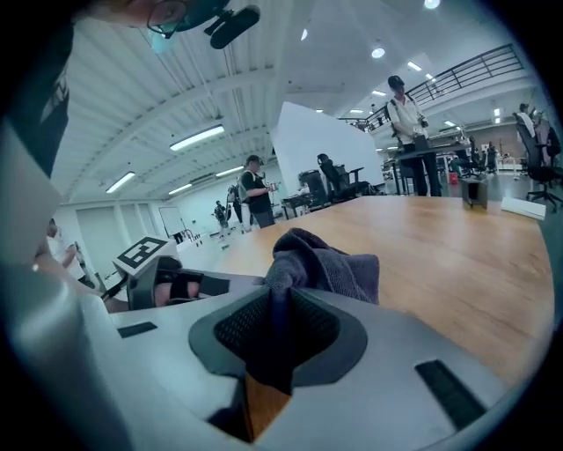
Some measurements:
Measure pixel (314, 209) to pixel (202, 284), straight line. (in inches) 121.5 in.
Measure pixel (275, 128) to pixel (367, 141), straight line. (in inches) 144.2 in.
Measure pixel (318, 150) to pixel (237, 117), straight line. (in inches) 90.5 in.
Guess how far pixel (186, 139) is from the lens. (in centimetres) 201.4 cm.
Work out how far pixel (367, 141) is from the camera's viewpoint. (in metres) 4.123 m.
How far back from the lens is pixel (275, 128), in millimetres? 3062 mm.
